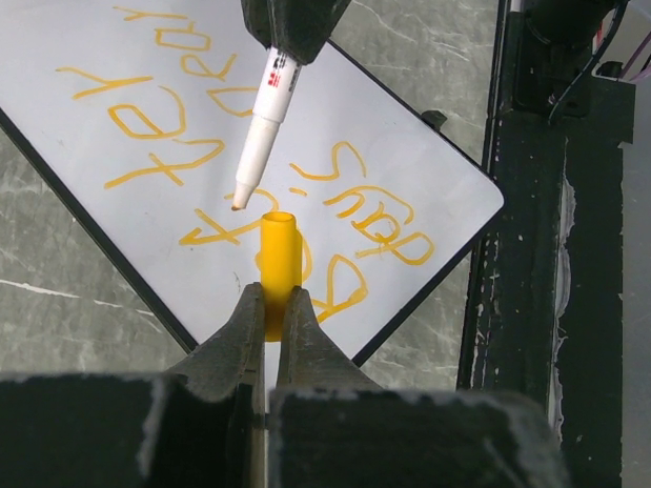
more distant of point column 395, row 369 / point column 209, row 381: point column 395, row 369
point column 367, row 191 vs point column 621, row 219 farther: point column 621, row 219
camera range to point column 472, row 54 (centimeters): 46.6
